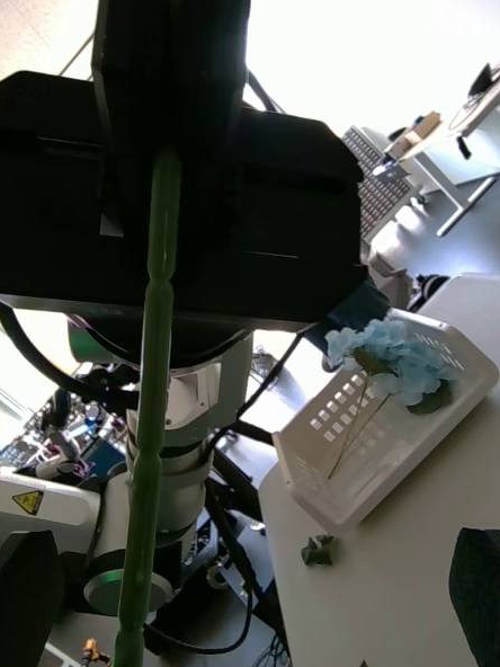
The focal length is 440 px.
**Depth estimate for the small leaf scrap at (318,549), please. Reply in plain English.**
The camera is separated from the small leaf scrap at (318,549) by 722 millimetres.

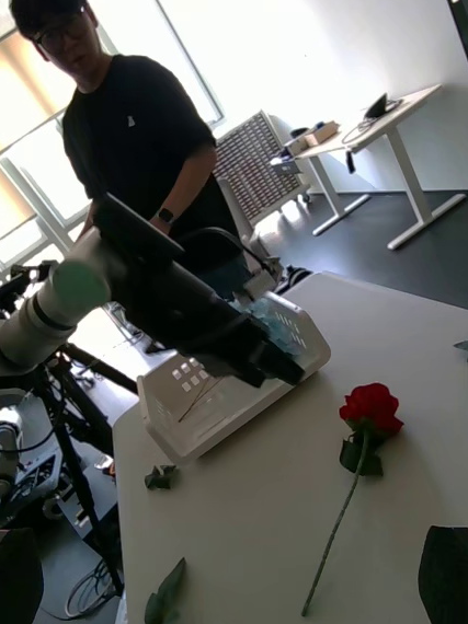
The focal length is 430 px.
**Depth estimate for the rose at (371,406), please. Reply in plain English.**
The camera is separated from the rose at (371,406) by 606 millimetres.

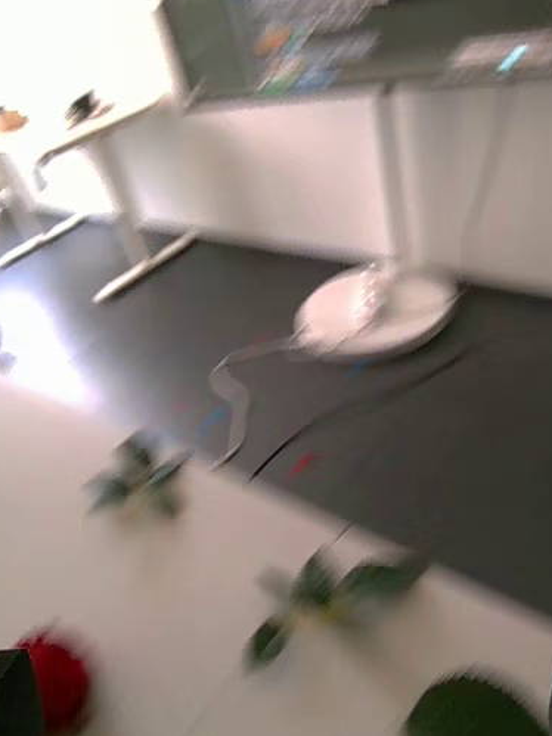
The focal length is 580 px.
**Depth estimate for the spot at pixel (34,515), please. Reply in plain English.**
The camera is separated from the spot at pixel (34,515) by 638 millimetres.

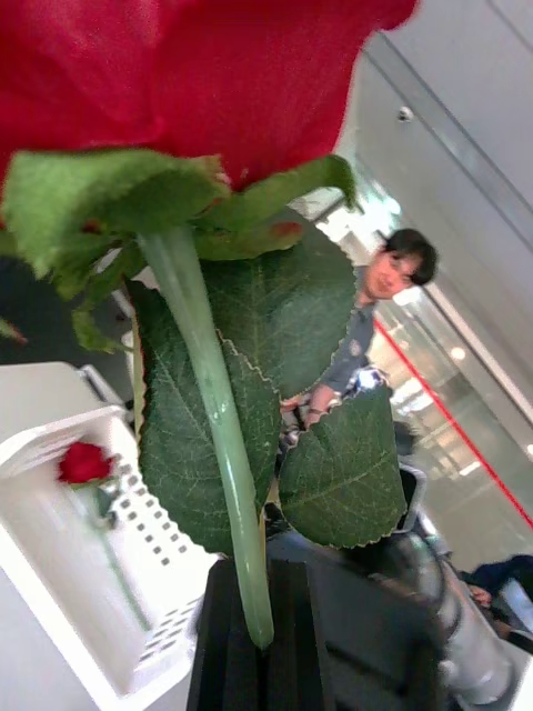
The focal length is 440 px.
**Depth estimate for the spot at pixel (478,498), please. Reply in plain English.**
The camera is separated from the spot at pixel (478,498) by 5508 millimetres.

